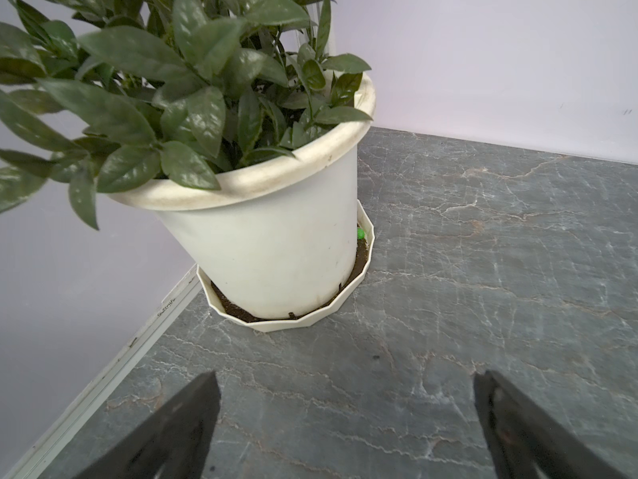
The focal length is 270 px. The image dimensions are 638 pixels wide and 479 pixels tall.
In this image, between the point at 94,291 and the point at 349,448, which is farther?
the point at 94,291

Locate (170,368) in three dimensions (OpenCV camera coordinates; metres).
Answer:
(-0.114, 0.093, 0.220)

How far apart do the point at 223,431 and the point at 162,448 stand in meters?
0.130

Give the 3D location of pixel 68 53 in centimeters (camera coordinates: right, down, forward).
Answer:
(-10.2, -7.2, 11.9)

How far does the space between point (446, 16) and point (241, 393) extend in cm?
43.7

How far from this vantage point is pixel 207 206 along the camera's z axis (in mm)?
120

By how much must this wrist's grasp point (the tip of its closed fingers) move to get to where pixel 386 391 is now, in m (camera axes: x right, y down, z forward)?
(0.038, 0.048, 0.085)

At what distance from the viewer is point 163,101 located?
0.120 m

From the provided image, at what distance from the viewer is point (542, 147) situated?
34.6cm

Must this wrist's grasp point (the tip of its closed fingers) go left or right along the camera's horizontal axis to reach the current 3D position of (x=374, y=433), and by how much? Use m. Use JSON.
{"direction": "right", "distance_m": 0.027}

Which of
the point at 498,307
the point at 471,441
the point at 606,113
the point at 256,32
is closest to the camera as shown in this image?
the point at 256,32

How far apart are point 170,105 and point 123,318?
21.1 cm

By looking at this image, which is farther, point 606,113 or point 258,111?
point 606,113

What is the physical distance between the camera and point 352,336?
0.210 m

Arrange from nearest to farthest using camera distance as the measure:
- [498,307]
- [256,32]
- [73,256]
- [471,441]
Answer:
[256,32] → [471,441] → [498,307] → [73,256]

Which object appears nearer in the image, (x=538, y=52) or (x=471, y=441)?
(x=471, y=441)

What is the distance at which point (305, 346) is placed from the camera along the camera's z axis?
21.1cm

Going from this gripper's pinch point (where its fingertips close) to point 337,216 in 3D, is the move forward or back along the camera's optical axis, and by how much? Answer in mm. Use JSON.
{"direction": "forward", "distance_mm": 74}

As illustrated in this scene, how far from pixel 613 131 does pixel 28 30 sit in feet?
1.683

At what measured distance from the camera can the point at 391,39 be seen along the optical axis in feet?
1.200

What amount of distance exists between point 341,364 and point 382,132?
32.5 centimetres

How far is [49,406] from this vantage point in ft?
0.724

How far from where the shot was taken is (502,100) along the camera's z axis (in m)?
0.339

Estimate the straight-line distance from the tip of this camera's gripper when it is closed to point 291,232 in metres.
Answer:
0.081

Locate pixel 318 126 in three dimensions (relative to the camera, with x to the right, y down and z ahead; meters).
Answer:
(0.001, -0.055, 0.140)

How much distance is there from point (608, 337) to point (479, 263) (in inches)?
3.75

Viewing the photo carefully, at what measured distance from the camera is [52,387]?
0.736 ft
